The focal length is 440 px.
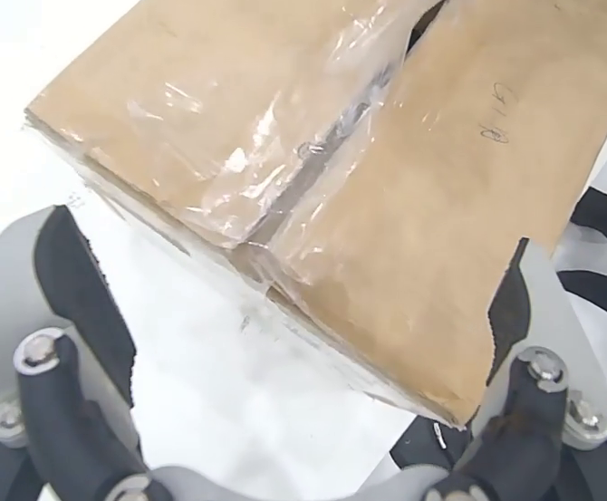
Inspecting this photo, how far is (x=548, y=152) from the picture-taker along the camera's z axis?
8.76 inches

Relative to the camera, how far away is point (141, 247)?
1.124 ft

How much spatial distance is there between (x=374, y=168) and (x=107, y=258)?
23.6 cm

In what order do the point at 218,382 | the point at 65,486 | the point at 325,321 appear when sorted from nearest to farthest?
the point at 65,486 < the point at 325,321 < the point at 218,382

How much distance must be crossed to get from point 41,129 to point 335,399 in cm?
26.9

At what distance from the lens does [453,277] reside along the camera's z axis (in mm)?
200

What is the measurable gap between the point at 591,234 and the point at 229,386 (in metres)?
1.121

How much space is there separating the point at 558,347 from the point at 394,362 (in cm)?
9.9

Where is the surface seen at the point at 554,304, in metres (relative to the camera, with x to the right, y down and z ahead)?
(0.059, 0.013, 0.101)

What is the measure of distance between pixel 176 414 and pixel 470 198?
25.3cm

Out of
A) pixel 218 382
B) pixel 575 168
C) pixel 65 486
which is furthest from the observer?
pixel 218 382

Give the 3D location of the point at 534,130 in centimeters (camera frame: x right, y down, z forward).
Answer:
(12.2, -6.3, 22.3)

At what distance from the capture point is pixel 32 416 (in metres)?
0.070

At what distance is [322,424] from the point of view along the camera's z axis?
0.336 m

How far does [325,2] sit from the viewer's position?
218 millimetres

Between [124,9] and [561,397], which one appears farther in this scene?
[124,9]

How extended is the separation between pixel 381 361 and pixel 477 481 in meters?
0.122

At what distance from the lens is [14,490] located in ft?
0.233

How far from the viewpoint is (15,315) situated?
3.22 inches

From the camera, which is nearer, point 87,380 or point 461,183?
point 87,380

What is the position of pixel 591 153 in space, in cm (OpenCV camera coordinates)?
(15.7, -5.2, 22.9)

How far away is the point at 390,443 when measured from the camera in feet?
1.118
